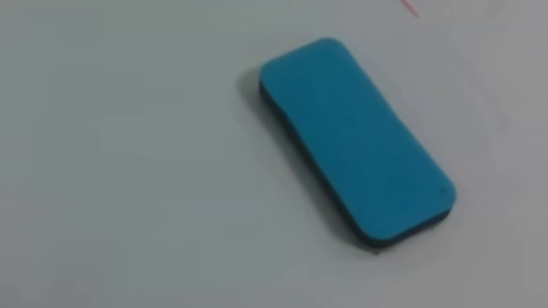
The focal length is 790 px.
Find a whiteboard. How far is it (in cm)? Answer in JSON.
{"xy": [125, 228], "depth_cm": 37.4}
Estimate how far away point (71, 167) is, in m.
0.389
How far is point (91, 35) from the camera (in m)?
0.422
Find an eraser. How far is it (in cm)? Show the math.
Location: (378, 174)
Edges: (296, 51), (418, 229)
Apparent size = √((418 - 296)² + (229 - 51)²) = 216 px
True size ≈ 10.3 cm
Distance from the camera = focal length × true size / apparent size = 790 × 10.3 / 216 = 37.7 cm
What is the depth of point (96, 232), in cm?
37.3
